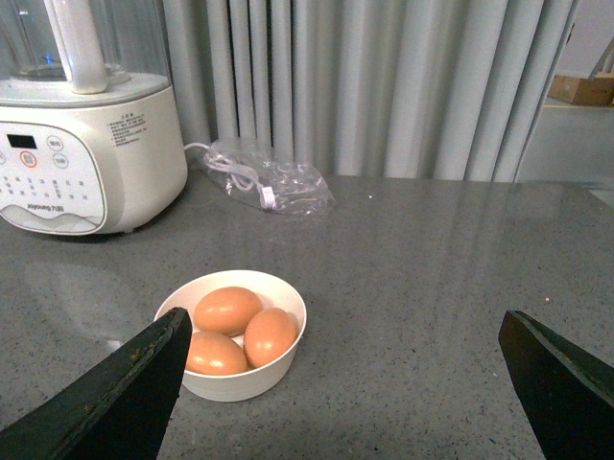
Question: From the wrist camera view, is the bowl seen at (240, 382) on the gripper's left side? (yes/no)
Answer: Yes

Question: Along the gripper's pointing direction, how far is the fingertip plane from the bowl seen at (240, 382), in millimetres? Number only.
Answer: 98

